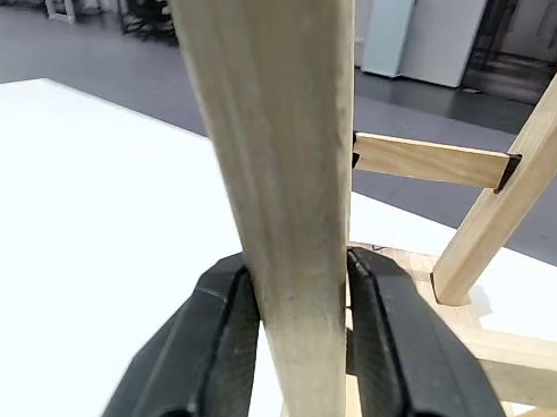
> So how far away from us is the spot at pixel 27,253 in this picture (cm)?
~31.5 centimetres
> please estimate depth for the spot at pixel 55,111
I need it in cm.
~62.1 centimetres
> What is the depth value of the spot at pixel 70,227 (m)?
~0.353 metres
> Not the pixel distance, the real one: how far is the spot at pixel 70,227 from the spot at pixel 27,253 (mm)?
~46 millimetres
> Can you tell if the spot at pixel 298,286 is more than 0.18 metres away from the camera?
nope
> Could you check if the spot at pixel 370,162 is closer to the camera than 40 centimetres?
yep
